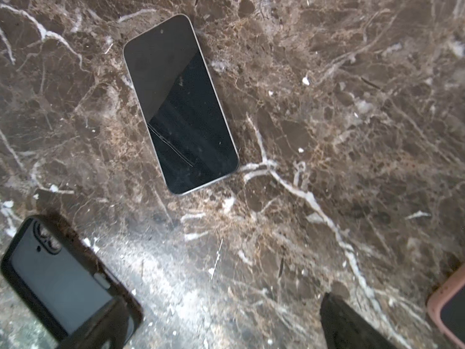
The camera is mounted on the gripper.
### Measuring horizontal pixel position from the image's left edge, is the pink-cased phone @ (439, 299) farther from that edge than the black-cased phone @ (64, 286)?
Yes.

### Which has less clearance from the photo's top edge, the bare phone @ (181, 110) or the black-cased phone @ (64, 286)?
The bare phone.

### With sorted(objs, key=lambda o: -o.x), would the black-cased phone @ (64, 286) appear before or after a detection at the image's centre column?
After.

### Which border of the frame, right or left, lies nearest the pink-cased phone @ (439, 299)?
Right.

### Calling sorted(objects, key=lambda o: o.y) on pixel coordinates with y pointing down, which is first, the black-cased phone @ (64, 286) or the bare phone @ (181, 110)?
The bare phone.

